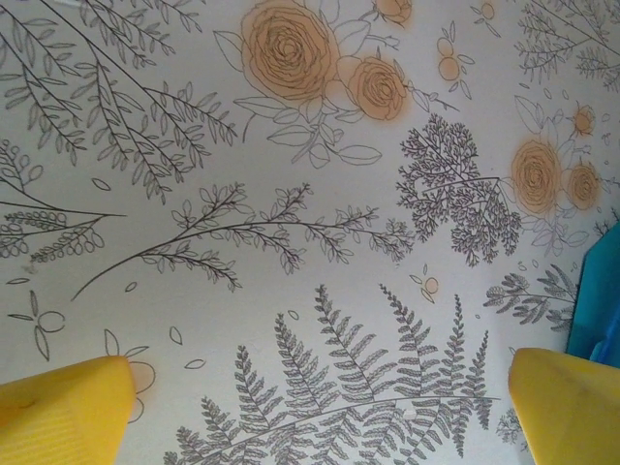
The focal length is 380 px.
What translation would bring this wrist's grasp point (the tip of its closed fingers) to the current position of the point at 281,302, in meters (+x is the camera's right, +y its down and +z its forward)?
(-0.014, -0.008, 0.050)

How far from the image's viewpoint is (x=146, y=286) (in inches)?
4.89

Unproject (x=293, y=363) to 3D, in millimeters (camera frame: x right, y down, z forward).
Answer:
(-8, 50, 145)

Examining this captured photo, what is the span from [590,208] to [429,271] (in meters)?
0.127

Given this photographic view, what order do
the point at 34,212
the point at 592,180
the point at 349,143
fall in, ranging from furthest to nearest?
the point at 592,180, the point at 349,143, the point at 34,212

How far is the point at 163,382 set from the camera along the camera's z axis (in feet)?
0.414

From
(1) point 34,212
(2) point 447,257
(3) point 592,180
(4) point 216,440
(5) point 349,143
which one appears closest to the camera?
(1) point 34,212

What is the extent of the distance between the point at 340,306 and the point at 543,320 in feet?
0.420

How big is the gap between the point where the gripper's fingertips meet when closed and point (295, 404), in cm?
6.2

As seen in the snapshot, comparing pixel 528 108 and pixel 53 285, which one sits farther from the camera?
pixel 528 108

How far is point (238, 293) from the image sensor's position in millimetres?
137

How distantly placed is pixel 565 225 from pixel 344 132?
0.148 metres

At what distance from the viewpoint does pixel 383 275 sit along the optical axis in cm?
16.2

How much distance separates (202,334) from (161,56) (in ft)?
0.315

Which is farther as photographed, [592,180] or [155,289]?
[592,180]

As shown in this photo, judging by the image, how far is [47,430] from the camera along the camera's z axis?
0.067m

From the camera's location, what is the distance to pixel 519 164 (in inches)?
7.78

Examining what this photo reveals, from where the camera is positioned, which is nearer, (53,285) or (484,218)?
(53,285)

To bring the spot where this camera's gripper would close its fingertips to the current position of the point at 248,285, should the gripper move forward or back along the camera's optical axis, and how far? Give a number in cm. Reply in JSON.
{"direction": "forward", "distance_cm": 4.4}

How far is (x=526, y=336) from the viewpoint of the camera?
0.200 m

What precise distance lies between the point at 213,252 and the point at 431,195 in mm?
101

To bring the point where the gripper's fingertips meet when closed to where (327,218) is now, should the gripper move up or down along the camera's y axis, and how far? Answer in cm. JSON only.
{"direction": "up", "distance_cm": 4.0}

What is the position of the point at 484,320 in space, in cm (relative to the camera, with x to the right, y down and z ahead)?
(8.5, 4.3, 18.7)

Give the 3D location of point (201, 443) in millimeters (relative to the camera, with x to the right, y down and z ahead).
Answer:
(-39, 74, 131)

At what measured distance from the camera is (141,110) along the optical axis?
124 mm

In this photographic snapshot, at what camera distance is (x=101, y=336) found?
0.389 ft

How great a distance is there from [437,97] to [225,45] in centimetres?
9.8
